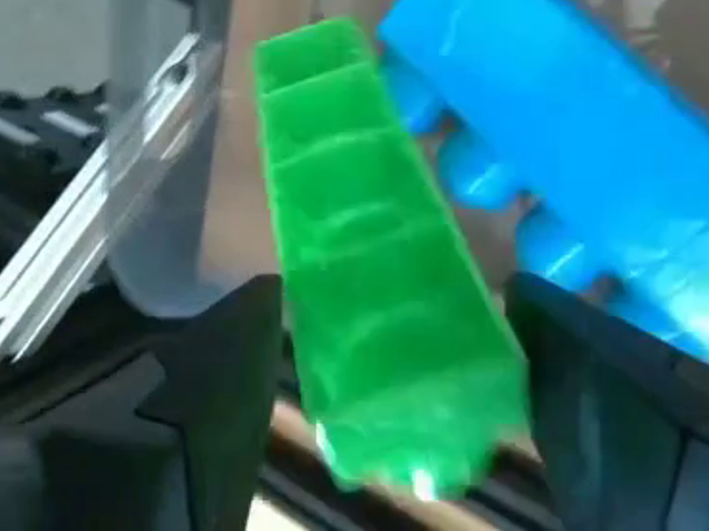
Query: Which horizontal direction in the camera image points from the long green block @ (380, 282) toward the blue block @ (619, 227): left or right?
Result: right
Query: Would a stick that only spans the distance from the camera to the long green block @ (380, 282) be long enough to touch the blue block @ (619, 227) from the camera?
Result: no
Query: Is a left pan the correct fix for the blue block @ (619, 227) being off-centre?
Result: no
